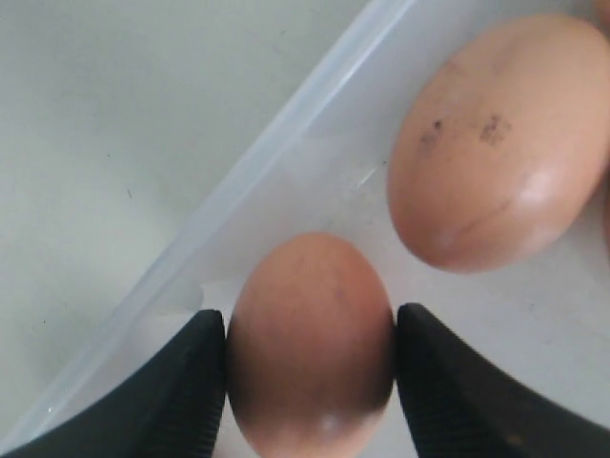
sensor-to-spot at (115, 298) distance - 176 mm
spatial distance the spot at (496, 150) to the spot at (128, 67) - 137 mm
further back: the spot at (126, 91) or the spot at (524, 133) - The spot at (126, 91)
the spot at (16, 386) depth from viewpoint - 196 mm
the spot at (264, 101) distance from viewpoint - 153 mm
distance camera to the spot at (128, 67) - 173 mm
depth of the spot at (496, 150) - 87 mm
